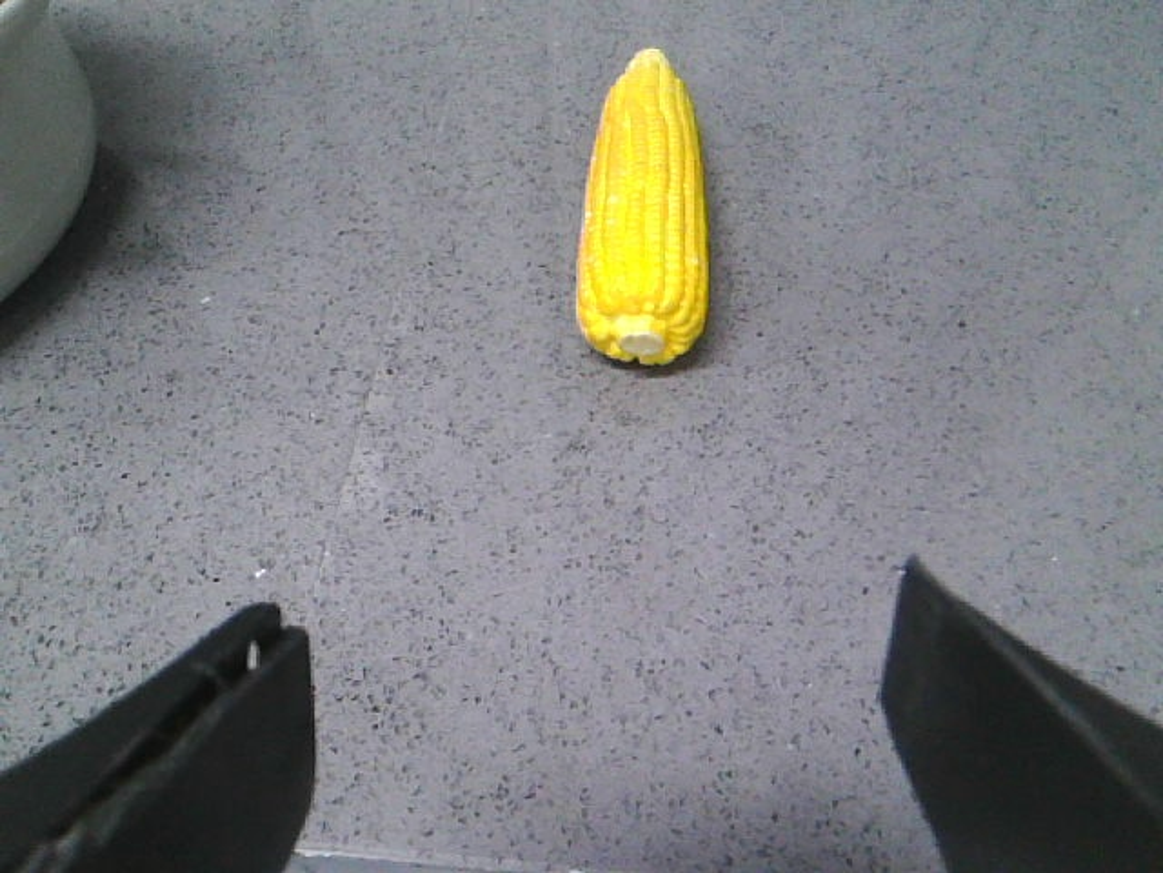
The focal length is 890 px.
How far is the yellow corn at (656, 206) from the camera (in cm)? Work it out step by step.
Physical size: about 4.8 cm
Opposite edges: (586, 206), (704, 206)
Size in the image = 704 - 586 = 118 px
Distance from the camera = focal length * physical size / size in the image = 890 * 4.8 / 118 = 36.2 cm
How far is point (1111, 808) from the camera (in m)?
0.070
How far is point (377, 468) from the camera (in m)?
0.335
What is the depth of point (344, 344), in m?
0.369
